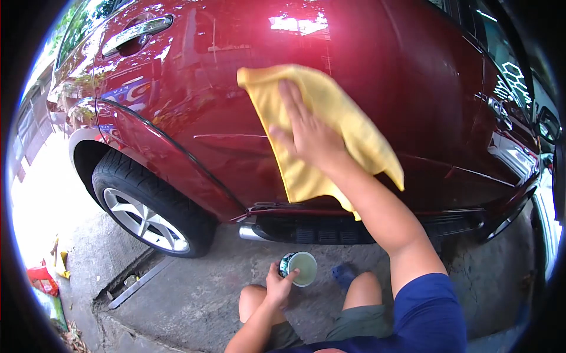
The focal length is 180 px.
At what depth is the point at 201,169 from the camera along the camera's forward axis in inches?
17.17

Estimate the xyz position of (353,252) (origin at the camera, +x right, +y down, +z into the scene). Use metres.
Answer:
(0.426, 0.484, 1.095)

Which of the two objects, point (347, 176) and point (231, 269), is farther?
point (231, 269)

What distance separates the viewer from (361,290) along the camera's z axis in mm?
524

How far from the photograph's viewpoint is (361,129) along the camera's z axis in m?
0.27

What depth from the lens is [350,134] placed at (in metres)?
0.28

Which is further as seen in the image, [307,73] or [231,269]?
[231,269]

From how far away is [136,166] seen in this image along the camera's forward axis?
1.560 feet

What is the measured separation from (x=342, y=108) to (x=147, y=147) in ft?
2.44

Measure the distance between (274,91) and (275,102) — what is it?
0.071ft

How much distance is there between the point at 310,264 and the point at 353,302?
222mm

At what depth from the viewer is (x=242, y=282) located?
920 millimetres

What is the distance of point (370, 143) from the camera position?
27.5 centimetres

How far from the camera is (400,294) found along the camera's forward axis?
20.3 cm

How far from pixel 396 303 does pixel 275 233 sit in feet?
1.93

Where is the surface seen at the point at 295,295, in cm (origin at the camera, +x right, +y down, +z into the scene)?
(3.3, 66.6, 88.8)

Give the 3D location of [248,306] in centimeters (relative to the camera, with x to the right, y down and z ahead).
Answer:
(-12.8, 39.6, 45.6)

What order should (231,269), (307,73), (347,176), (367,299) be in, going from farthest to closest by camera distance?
1. (231,269)
2. (367,299)
3. (347,176)
4. (307,73)

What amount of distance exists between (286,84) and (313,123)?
0.08m

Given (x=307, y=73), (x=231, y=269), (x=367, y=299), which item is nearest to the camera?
(x=307, y=73)

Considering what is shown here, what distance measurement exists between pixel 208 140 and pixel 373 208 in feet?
1.27

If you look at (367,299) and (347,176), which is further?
(367,299)

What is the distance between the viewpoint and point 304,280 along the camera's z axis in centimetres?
50.4
